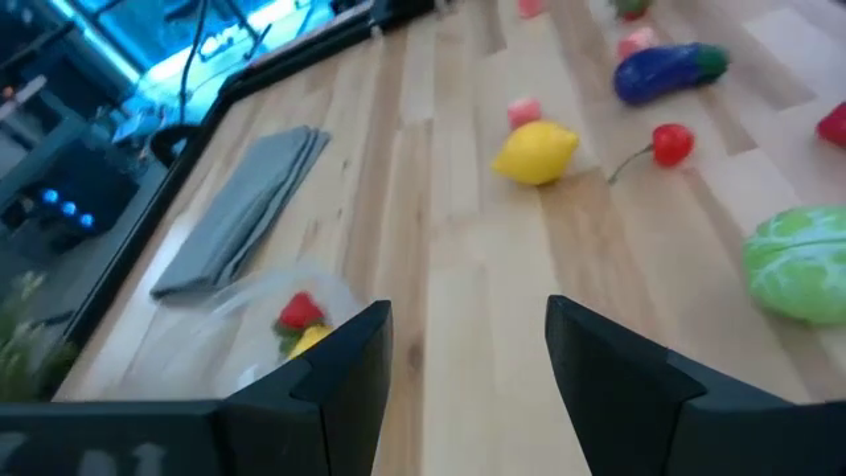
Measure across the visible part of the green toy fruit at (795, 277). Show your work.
Actual size: about 4.8 cm
Opposite edges: (795, 209), (795, 317)
Size in the image = 317 - 209 = 108 px
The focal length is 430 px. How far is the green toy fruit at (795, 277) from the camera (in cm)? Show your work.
Depth = focal length * actual size / size in the image = 430 * 4.8 / 108 = 19.1 cm
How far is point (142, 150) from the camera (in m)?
3.528
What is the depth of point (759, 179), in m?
0.250
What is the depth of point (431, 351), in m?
0.271
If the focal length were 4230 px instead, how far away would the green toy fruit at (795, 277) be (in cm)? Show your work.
Depth = focal length * actual size / size in the image = 4230 * 4.8 / 108 = 188.0 cm
